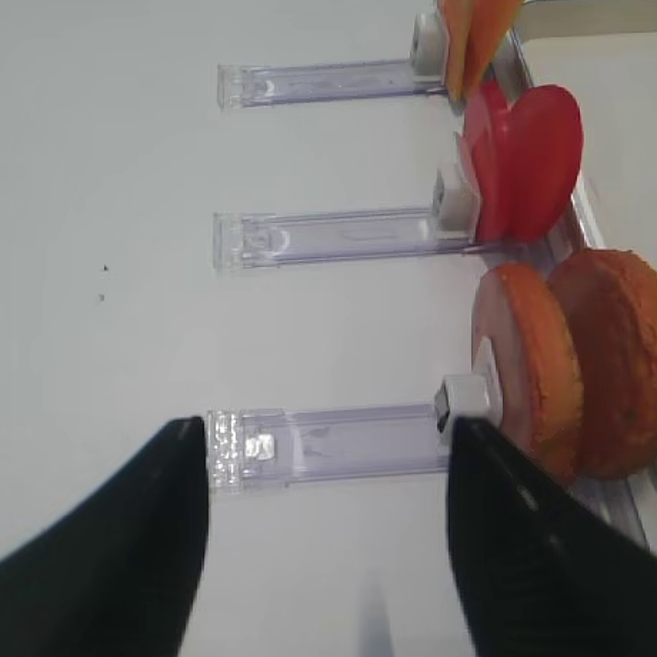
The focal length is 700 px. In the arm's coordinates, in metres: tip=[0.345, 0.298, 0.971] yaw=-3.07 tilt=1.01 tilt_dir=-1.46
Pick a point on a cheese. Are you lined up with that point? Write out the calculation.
Cheese: at (479, 14)
Spot straight below the gripper: (357, 647)
Offset right in the image ≈ 0.087 m
Offset up in the image ≈ 0.328 m
Image right, in the arm's axes = (cos(yaw), sin(yaw)) = (cos(-3.07), sin(-3.07)) = (-0.997, -0.072)
Image up, in the arm's axes = (-sin(yaw), cos(yaw)) = (0.072, -0.997)
Move = offset right · image right + offset up · image up = 0.087 · (-0.997, -0.072) + 0.328 · (0.072, -0.997) = (-0.063, -0.333) m
New position = tip + move = (0.345, 0.298) + (-0.063, -0.333) = (0.282, -0.035) m
Length of the move = √((-0.063)² + (-0.333)²) = 0.339 m
Lined up (within 0.02 m)? 0.339 ≥ 0.02, so no
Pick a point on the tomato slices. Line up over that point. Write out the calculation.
Tomato slices: at (524, 159)
Spot straight below the gripper: (357, 647)
Offset right in the image ≈ 0.092 m
Offset up in the image ≈ 0.203 m
Image right, in the arm's axes = (cos(yaw), sin(yaw)) = (cos(-3.07), sin(-3.07)) = (-0.997, -0.072)
Image up, in the arm's axes = (-sin(yaw), cos(yaw)) = (0.072, -0.997)
Move = offset right · image right + offset up · image up = 0.092 · (-0.997, -0.072) + 0.203 · (0.072, -0.997) = (-0.077, -0.209) m
New position = tip + move = (0.345, 0.298) + (-0.077, -0.209) = (0.268, 0.089) m
Length of the move = √((-0.077)² + (-0.209)²) = 0.223 m
Lined up already (within 0.02 m)? 0.223 ≥ 0.02, so no
